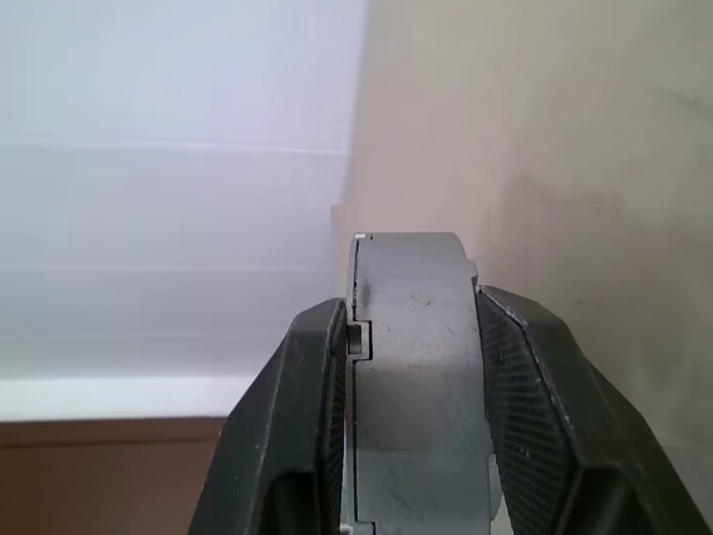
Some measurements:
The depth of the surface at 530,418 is 0.068 metres.
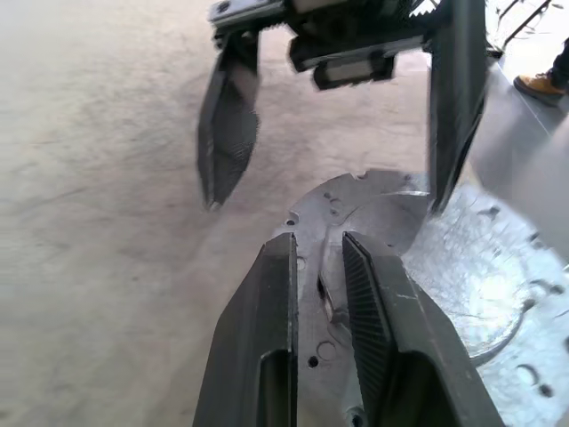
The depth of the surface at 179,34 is 0.259 metres.
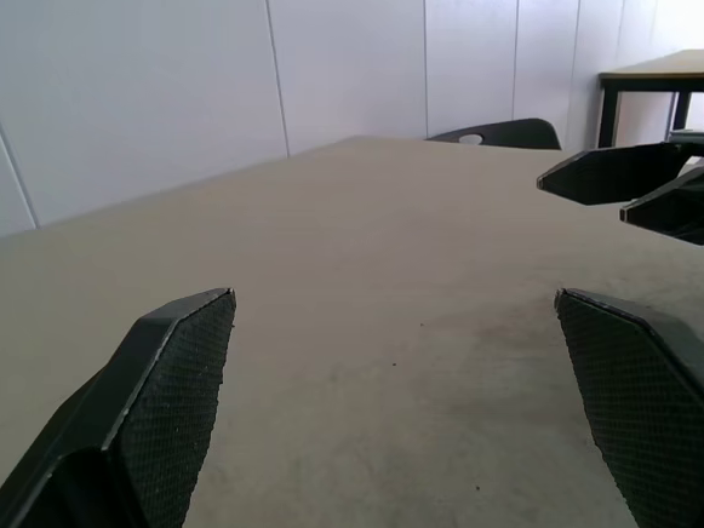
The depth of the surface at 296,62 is 0.799 metres.
